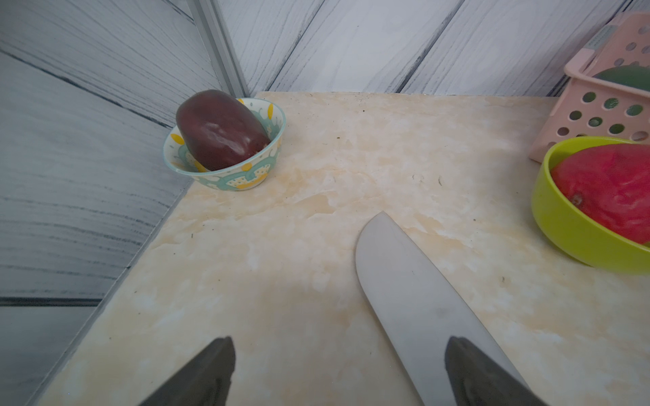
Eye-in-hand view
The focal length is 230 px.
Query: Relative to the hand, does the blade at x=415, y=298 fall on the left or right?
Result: right
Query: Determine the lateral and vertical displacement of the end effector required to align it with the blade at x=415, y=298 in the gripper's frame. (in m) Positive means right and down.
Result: 0.063, 0.043
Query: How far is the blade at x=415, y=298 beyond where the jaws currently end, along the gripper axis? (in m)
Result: 0.064
